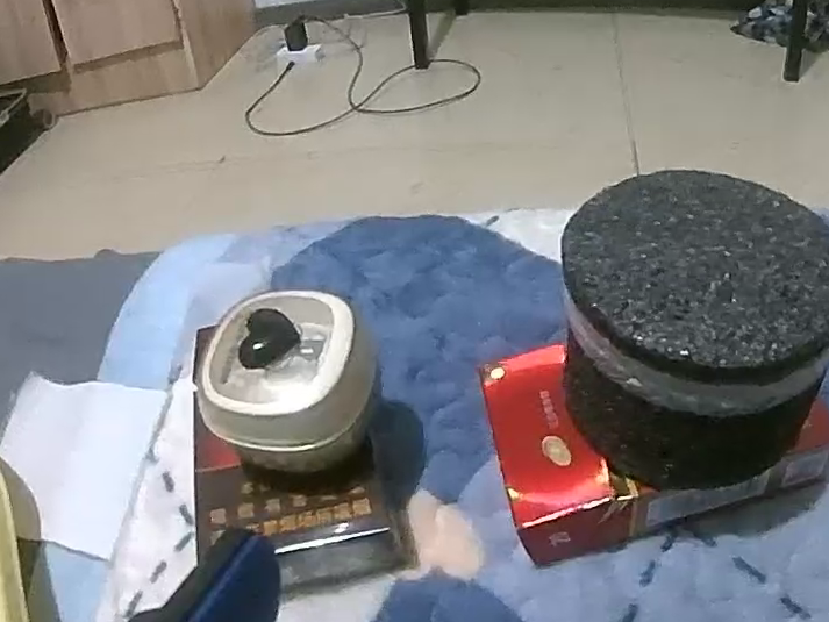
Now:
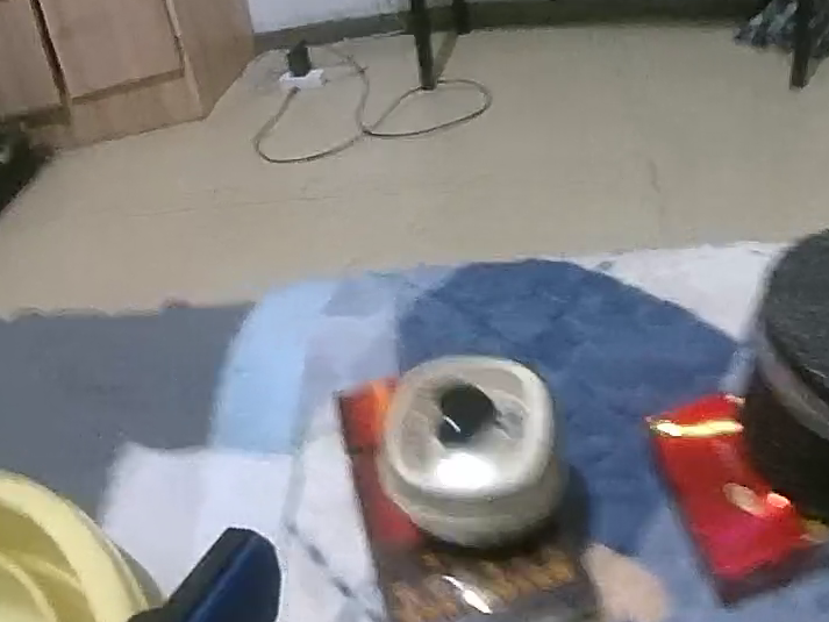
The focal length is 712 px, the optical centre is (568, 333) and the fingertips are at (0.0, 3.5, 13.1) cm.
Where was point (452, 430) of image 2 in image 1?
[255, 354]
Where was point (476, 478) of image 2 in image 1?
[273, 402]
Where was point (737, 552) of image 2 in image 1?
[543, 507]
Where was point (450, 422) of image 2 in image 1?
[254, 346]
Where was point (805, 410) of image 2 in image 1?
[595, 352]
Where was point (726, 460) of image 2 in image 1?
[547, 412]
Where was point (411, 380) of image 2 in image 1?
[237, 309]
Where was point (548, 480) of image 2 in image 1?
[348, 412]
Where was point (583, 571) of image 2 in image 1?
[403, 516]
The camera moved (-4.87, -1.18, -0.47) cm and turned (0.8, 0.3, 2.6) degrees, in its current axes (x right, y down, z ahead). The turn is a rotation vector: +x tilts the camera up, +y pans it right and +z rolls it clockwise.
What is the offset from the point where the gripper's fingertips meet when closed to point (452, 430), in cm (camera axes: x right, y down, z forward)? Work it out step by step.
Same point in image 1: (255, 354)
Lens distortion: too large to triangulate
Depth by eye ≈ 16.4 cm
Right of the camera = (x − centre x) × depth / focal length = (452 − 568) × 16.4 / 712 = -2.7 cm
Down from the camera = (y − centre y) × depth / focal length = (430 − 333) × 16.4 / 712 = 2.2 cm
Offset = (right, down, depth) − fingertips = (-2.7, 2.2, 16.4) − (0.0, 3.5, 13.1) = (-2.7, -1.3, 3.3) cm
Would the fingertips close on that exact spot? no
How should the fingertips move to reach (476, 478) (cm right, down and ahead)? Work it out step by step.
Same point in image 1: (273, 402)
Lens distortion: too large to triangulate
Depth by eye ≈ 16.0 cm
Right of the camera = (x − centre x) × depth / focal length = (476 − 568) × 16.0 / 712 = -2.1 cm
Down from the camera = (y − centre y) × depth / focal length = (478 − 333) × 16.0 / 712 = 3.3 cm
Offset = (right, down, depth) − fingertips = (-2.1, 3.3, 16.0) − (0.0, 3.5, 13.1) = (-2.1, -0.2, 2.9) cm
Would the fingertips close on that exact spot? no
